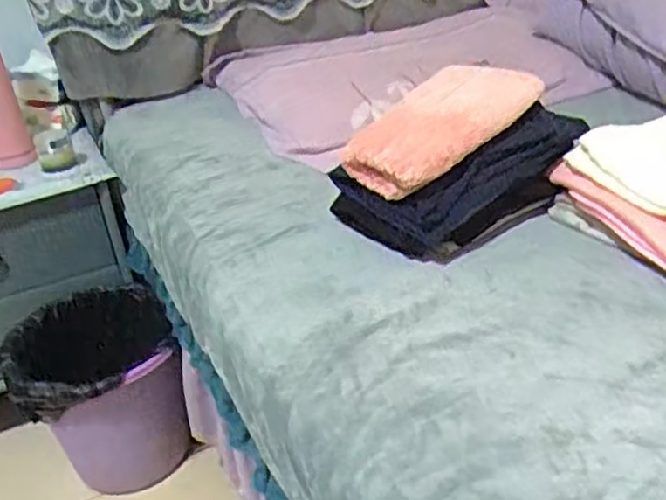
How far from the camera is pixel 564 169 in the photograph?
2.666 ft

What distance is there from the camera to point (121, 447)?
3.852 ft

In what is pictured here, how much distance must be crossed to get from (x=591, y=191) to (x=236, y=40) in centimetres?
76.4

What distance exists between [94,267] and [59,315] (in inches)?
4.40

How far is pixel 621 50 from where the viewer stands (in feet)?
3.778

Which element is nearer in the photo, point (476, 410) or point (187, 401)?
point (476, 410)

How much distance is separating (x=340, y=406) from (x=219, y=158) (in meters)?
0.560

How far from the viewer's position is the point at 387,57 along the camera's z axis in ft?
4.222

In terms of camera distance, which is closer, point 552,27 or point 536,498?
point 536,498

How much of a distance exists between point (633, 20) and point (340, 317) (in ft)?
2.476

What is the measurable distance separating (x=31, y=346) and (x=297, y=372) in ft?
2.513

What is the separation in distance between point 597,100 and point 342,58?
0.455 m

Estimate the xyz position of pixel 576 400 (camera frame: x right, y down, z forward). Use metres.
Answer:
(0.203, 0.126, 0.566)

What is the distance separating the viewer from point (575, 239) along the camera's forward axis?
79.1 centimetres

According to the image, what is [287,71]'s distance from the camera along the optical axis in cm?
125.8

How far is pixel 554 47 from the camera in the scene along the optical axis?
4.066 ft

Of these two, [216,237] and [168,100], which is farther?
[168,100]

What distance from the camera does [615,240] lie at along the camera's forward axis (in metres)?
0.769

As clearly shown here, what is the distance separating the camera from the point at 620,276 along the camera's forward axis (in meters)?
0.719

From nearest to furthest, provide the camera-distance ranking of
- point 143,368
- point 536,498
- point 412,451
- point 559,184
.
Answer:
point 536,498 → point 412,451 → point 559,184 → point 143,368

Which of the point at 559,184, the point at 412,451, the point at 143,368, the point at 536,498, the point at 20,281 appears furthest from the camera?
the point at 20,281

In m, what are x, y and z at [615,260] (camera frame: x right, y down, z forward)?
(0.311, 0.012, 0.745)

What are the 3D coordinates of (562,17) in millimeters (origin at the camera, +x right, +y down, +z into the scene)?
(419, -423, 1236)
